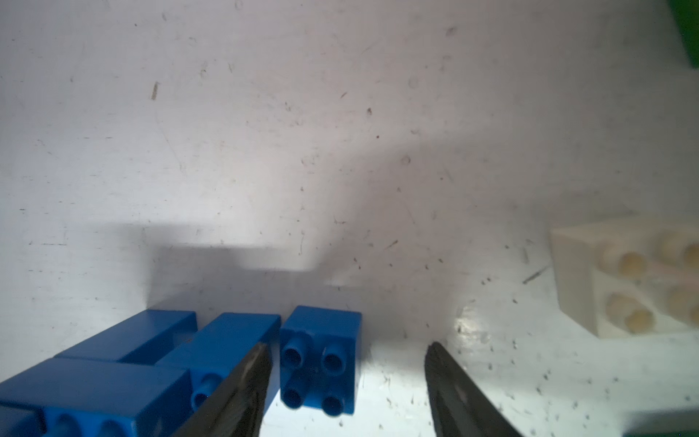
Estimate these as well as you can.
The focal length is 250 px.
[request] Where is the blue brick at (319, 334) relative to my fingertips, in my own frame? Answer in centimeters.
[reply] Left by 1.2 centimetres / up by 0.6 centimetres / forward by 0.4 centimetres.
